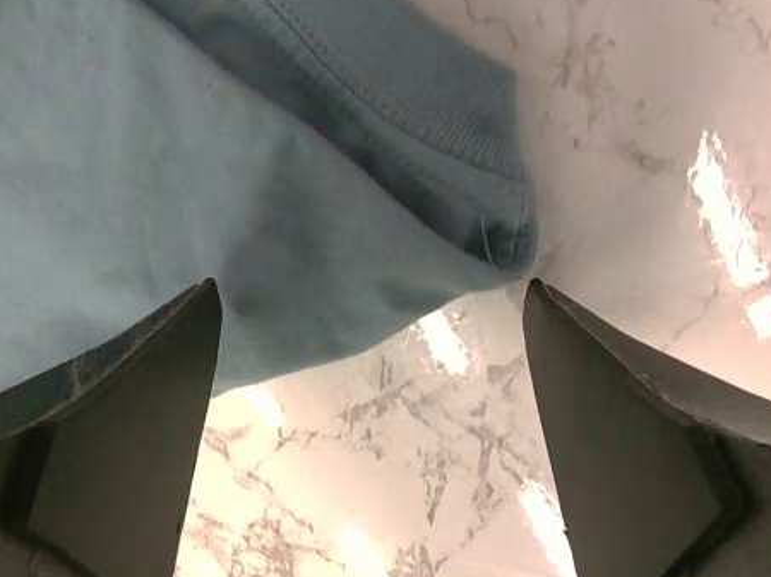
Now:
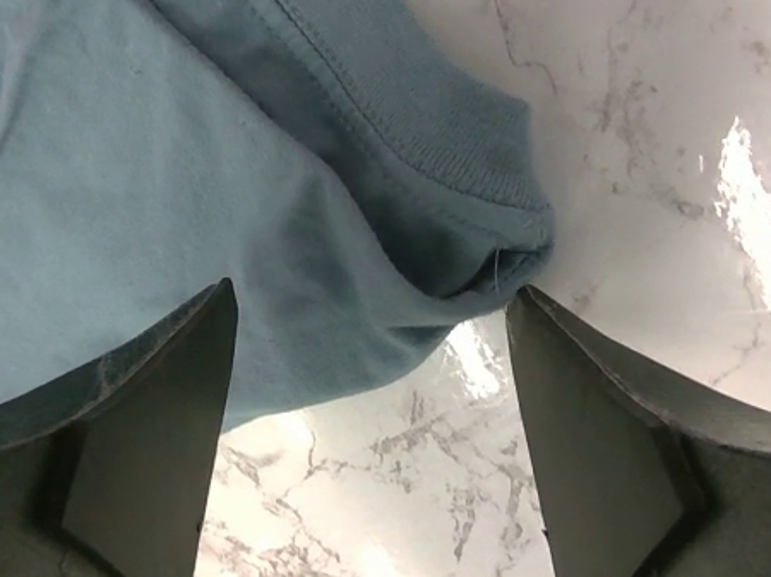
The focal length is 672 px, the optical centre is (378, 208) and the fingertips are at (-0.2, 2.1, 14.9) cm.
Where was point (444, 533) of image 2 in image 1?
[416, 497]
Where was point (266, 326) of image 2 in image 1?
[233, 295]
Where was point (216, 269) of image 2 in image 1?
[181, 244]
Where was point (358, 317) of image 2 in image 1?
[331, 285]
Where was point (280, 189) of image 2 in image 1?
[251, 151]
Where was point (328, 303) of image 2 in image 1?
[299, 271]
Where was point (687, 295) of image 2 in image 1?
[650, 248]
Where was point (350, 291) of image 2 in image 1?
[322, 258]
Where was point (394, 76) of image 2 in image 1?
[369, 37]
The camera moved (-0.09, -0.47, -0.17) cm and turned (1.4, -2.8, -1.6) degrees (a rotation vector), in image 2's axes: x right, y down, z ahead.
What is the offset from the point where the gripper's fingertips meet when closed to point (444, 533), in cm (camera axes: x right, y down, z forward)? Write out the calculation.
In image 1: (416, 497)
Lens distortion: small
With the camera's turn undone = (416, 497) rotated by (-1.4, 2.8, 1.6) degrees = (441, 519)
Parallax in y = 519 − 533 = -14 px
Pixels from centre = 519 − 208 = 311 px
Depth = (focal length × move down − pixels from centre × move ahead) ÷ parallax = (672 × (-0.47) − 311 × (-0.17)) ÷ (-14) = (-315.84 − (-52.87)) ÷ (-14) = -262.97 ÷ (-14) = 18.8 cm
Right of the camera = (x − centre x) × depth ÷ focal length = (444 − 378) × 18.8 ÷ 672 = 1.8 cm
Down from the camera = (y − centre y) × depth ÷ focal length = (533 − 208) × 18.8 ÷ 672 = 9.1 cm
Offset = (right, down, depth) − fingertips = (1.8, 9.1, 18.8) − (-0.2, 2.1, 14.9) = (2.0, 7.0, 3.9) cm
Between the fingers? no
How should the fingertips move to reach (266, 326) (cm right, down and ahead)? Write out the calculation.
In image 1: (233, 295)
Lens distortion: small
With the camera's turn undone = (233, 295) rotated by (-1.4, 2.8, 1.6) degrees = (264, 307)
Parallax in y = 307 − 326 = -19 px
Pixels from centre = 307 − 208 = 99 px
Depth = (focal length × move down − pixels from centre × move ahead) ÷ parallax = (672 × (-0.47) − 99 × (-0.17)) ÷ (-19) = (-315.84 − (-16.83)) ÷ (-19) = -299.01 ÷ (-19) = 15.7 cm
Right of the camera = (x − centre x) × depth ÷ focal length = (266 − 378) × 15.7 ÷ 672 = -2.6 cm
Down from the camera = (y − centre y) × depth ÷ focal length = (326 − 208) × 15.7 ÷ 672 = 2.8 cm
Offset = (right, down, depth) − fingertips = (-2.6, 2.8, 15.7) − (-0.2, 2.1, 14.9) = (-2.4, 0.7, 0.8) cm
Between the fingers? maybe
